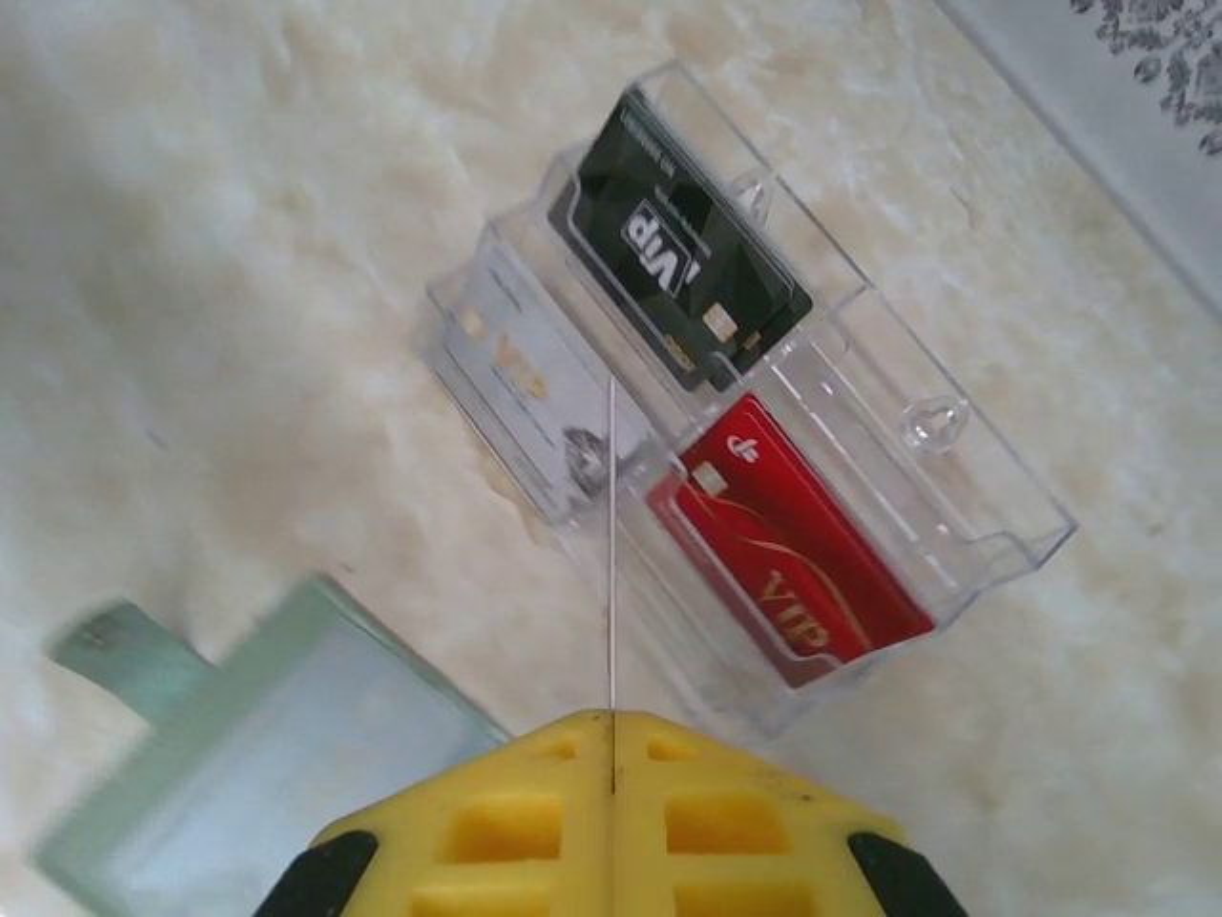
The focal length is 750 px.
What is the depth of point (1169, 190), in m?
0.46
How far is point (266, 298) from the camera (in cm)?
28.2
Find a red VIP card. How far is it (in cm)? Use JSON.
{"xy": [825, 606], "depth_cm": 24.3}
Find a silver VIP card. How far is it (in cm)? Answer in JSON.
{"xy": [516, 363], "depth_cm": 26.6}
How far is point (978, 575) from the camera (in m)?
0.24
